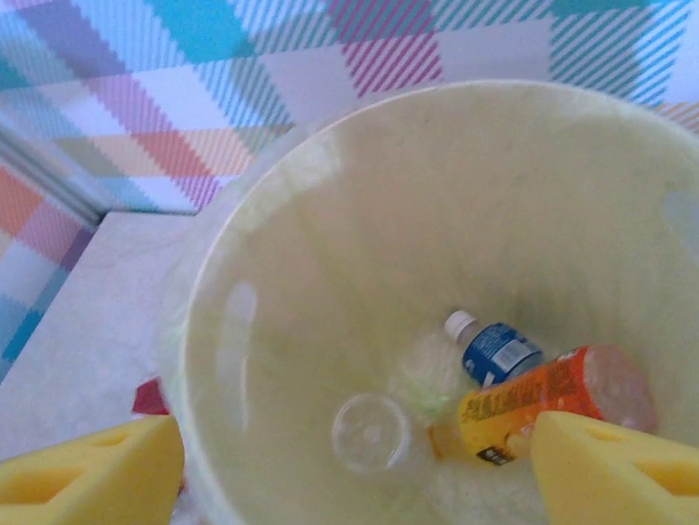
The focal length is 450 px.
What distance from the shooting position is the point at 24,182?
0.745 m

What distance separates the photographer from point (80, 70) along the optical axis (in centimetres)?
52.6

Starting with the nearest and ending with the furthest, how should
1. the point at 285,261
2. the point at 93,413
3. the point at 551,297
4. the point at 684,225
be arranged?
the point at 684,225 → the point at 285,261 → the point at 551,297 → the point at 93,413

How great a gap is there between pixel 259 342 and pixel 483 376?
0.222 meters

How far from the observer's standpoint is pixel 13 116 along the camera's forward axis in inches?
25.74

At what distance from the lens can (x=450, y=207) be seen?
34.1cm

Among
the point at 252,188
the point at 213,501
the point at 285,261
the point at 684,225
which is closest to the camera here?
the point at 213,501

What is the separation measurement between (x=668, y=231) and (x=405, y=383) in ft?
0.978

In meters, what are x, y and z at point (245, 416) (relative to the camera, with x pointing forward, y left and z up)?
(0.240, 0.056, -0.083)

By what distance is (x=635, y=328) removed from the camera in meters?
0.290

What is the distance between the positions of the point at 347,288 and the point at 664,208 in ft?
0.731

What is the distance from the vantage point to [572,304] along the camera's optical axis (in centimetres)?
36.5

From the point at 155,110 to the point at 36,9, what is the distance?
14.4 cm

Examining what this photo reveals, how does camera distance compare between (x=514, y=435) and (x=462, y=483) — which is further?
(x=462, y=483)

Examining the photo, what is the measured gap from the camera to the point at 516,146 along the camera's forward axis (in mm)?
283

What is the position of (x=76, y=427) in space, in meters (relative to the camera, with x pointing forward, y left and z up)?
(0.591, 0.365, -0.220)

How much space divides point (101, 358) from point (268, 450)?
504 millimetres

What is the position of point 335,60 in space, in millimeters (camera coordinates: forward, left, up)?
(420, 13, 189)

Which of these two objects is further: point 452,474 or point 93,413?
point 93,413

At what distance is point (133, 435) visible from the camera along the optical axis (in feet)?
0.259

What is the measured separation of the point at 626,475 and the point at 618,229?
0.247 m

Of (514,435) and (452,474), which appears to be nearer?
(514,435)

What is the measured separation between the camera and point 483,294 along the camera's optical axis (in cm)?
42.7
